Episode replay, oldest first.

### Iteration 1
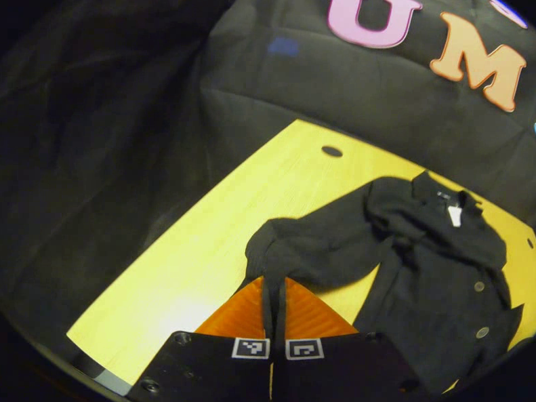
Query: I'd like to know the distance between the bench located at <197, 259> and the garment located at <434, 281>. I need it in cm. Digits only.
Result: 29.4
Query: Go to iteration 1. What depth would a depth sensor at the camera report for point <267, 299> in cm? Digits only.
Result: 11.3
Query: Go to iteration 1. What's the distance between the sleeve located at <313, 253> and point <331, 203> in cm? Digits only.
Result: 10.8

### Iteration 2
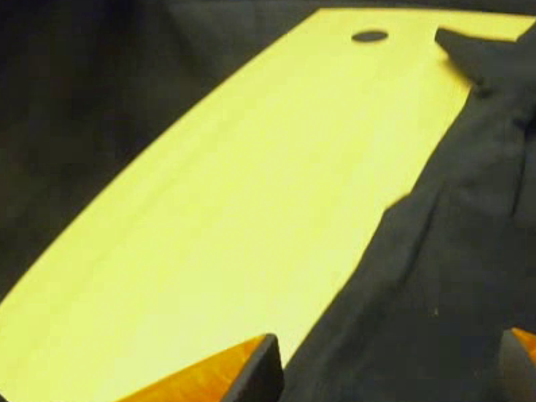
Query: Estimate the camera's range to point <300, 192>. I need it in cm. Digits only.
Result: 30.3
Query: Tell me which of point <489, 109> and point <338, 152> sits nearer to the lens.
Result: point <489, 109>
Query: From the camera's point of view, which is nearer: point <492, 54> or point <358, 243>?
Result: point <358, 243>
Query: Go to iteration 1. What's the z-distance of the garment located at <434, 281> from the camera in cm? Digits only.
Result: 19.7
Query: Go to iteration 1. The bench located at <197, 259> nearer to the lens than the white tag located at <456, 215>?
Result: yes
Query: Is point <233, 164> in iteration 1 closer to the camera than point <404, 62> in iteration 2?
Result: no
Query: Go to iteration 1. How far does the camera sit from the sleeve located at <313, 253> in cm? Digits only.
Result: 21.6
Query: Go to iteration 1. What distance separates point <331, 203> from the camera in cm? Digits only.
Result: 29.6
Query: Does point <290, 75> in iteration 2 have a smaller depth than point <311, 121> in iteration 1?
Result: yes
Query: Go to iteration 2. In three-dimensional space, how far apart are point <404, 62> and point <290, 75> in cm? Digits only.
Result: 12.8
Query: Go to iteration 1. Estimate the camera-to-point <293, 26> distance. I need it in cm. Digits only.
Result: 47.1
